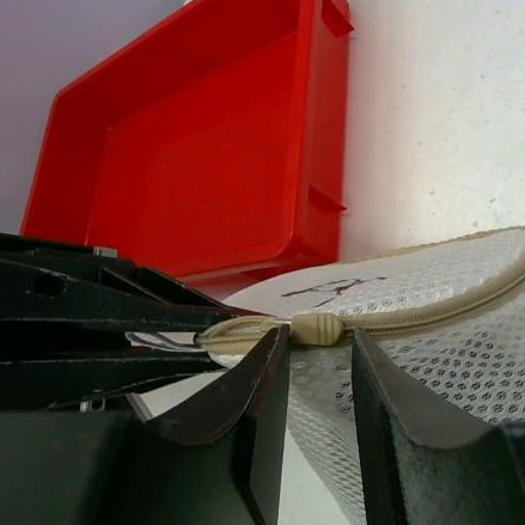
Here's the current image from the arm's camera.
**Question:** Does the red tray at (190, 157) appear on the right-hand side relative to the gripper?
(A) No (B) Yes
**Answer:** A

**Question:** lateral offset of the beige zipper from the gripper fingers?
(A) left: 1.2 in (B) right: 1.2 in
**Answer:** A

**Question:** Should the end effector go left or right so it's aligned with the brown stitched motif?
(A) right (B) left
**Answer:** A

**Question:** What is the depth value of the beige zipper?
(A) 6.5 in (B) 3.1 in
**Answer:** A

**Question:** how much further does the gripper need to advance to be level with the bag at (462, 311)
**Answer:** 0.4 in

